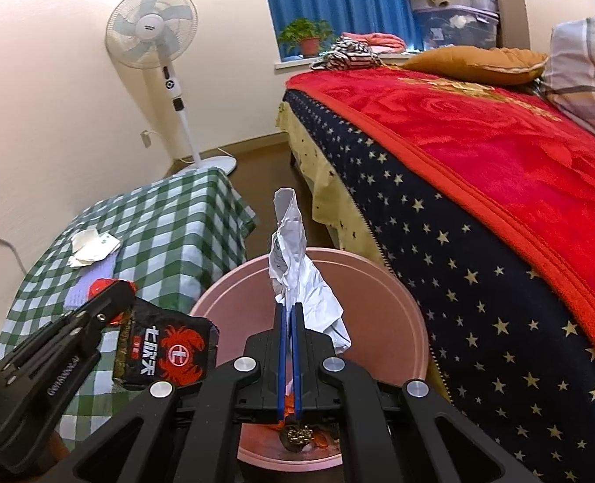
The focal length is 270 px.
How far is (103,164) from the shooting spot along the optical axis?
784 millimetres

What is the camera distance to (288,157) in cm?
142.8

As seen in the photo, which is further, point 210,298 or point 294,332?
point 210,298

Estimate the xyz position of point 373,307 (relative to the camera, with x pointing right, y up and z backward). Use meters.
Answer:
(0.091, -0.078, -0.307)

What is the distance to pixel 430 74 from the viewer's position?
0.66 metres

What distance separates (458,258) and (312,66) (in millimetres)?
902

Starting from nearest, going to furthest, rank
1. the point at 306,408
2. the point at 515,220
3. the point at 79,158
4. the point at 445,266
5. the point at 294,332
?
the point at 306,408, the point at 294,332, the point at 515,220, the point at 445,266, the point at 79,158

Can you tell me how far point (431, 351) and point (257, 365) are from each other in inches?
7.84

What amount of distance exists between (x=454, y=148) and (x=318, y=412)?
9.42 inches

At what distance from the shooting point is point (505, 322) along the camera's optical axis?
11.8cm

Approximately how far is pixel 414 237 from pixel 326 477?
1.325 feet

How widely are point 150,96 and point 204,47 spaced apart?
0.43 meters

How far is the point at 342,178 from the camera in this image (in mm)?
395

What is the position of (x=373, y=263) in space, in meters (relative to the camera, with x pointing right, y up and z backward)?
(0.087, -0.025, -0.297)

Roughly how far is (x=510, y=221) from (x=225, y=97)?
1563 millimetres

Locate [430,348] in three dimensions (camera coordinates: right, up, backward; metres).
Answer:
(0.123, -0.097, -0.212)

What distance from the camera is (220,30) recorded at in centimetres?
108.7

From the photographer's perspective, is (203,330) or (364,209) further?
(364,209)

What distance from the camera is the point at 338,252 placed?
12.61 inches

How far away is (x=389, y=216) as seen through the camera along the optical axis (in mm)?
262

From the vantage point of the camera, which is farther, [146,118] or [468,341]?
[146,118]

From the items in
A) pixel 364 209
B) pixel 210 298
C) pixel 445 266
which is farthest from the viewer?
pixel 364 209

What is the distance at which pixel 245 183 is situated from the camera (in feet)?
4.20
